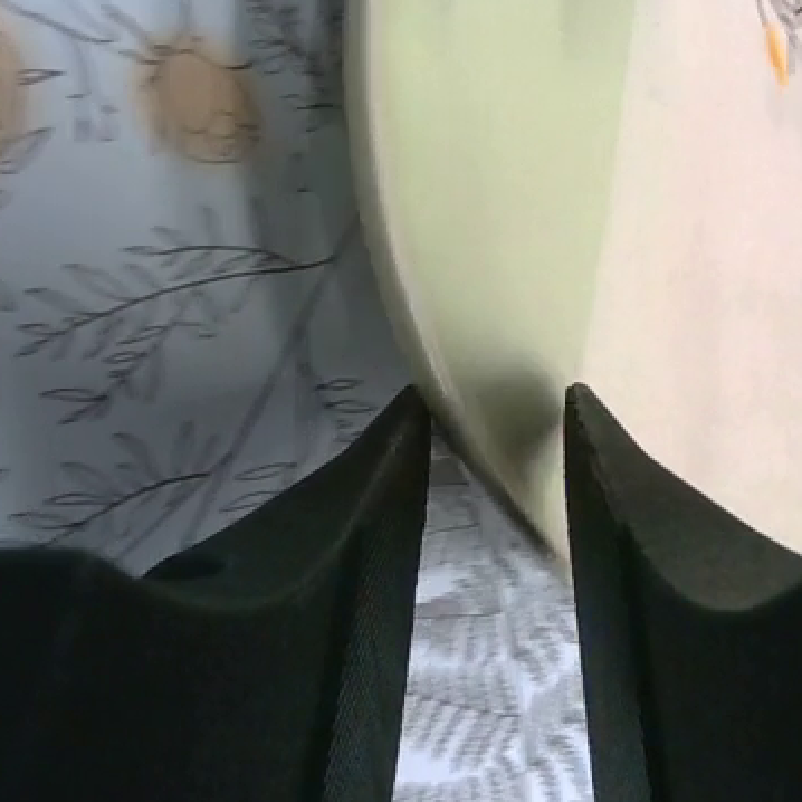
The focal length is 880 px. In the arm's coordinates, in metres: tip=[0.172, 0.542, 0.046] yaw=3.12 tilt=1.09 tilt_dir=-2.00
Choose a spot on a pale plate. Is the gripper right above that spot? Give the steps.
Pale plate: pixel (653, 179)
Where the gripper would land: (467, 402)
Gap right in the picture ~ 0.056 m
Gap up in the picture ~ 0.048 m
Picture right, in the arm's axes = (cos(yaw), sin(yaw)) = (cos(3.12), sin(3.12)) = (-1.000, 0.022)
Picture up, in the arm's axes = (-sin(yaw), cos(yaw)) = (-0.022, -1.000)
Move = gap right * picture right + gap up * picture up = 0.056 * (-1.000, 0.022) + 0.048 * (-0.022, -1.000) = (-0.057, -0.047) m
Goal = tip + move = (0.172, 0.542) + (-0.057, -0.047) = (0.115, 0.495) m
Length of the move = sqrt((-0.057)**2 + (-0.047)**2) = 0.074 m
Lined up (within 0.02 m)? 0.074 >= 0.02, so no
